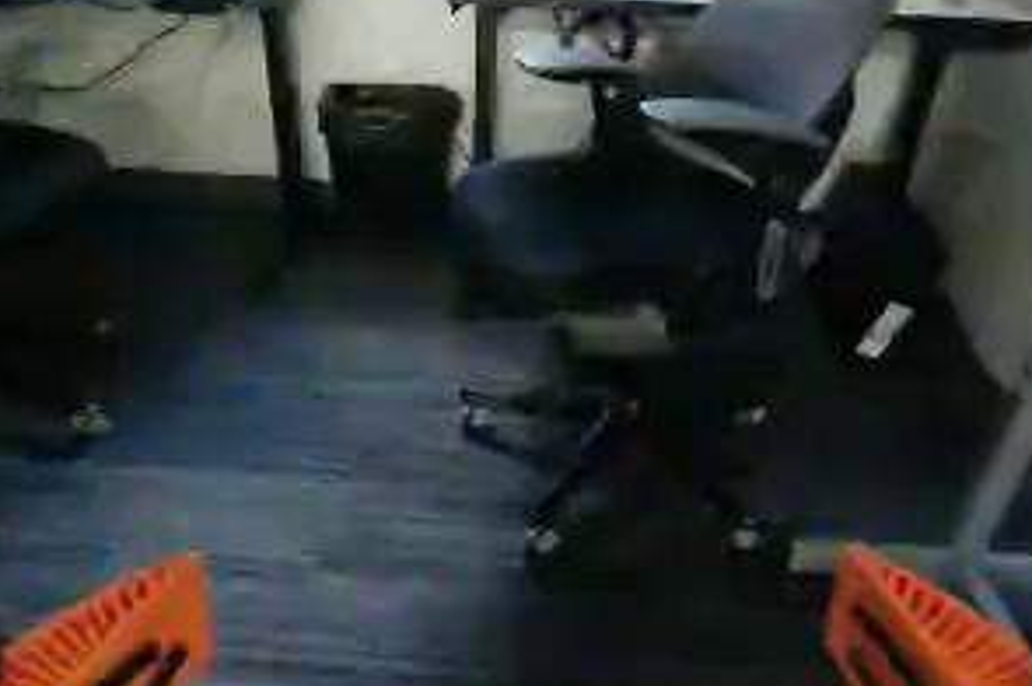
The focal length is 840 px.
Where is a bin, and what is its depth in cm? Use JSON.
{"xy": [386, 155], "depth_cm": 225.3}
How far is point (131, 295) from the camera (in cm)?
211.9
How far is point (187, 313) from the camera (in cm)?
205.8
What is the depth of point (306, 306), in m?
2.110
